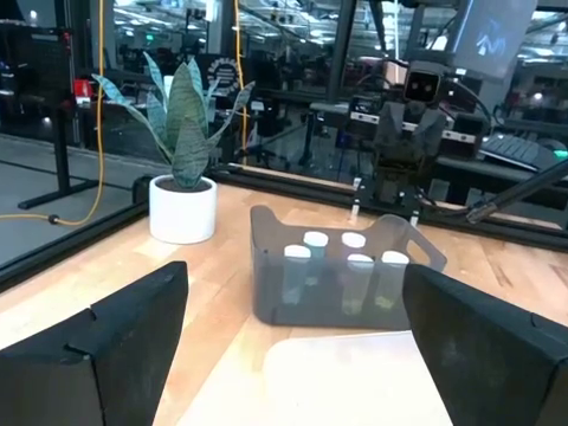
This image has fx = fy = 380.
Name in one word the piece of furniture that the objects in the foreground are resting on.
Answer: Table
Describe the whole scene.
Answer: A translucent grey basket holding several white-capped containers sits on a light wooden table, with a leafy plant in a white pot to its left. Two dark gripper fingers reach in from the bottom corners, and a flat white item lies between them. Behind the table are dark robotic equipment, a keyboard, an orange cable and a large indoor workspace.
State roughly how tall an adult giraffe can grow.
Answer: An adult giraffe can grow to about 5.5 metres tall.
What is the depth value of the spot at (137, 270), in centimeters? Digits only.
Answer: 45.4
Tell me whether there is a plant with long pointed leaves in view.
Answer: Yes, there is.
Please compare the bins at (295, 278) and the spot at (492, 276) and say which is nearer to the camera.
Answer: bins at (295, 278)
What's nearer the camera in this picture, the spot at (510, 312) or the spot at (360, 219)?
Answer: spot at (510, 312)
